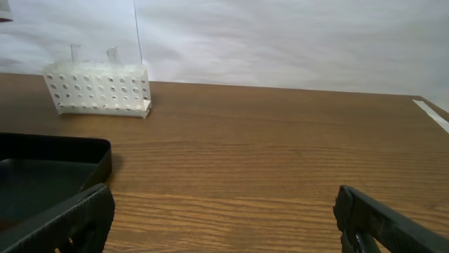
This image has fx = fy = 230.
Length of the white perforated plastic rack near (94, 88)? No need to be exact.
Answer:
7 inches.
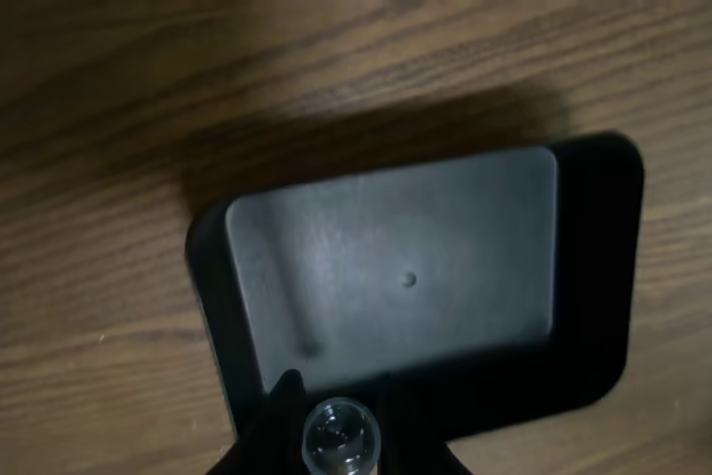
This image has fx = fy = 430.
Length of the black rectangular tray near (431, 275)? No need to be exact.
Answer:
7 inches.
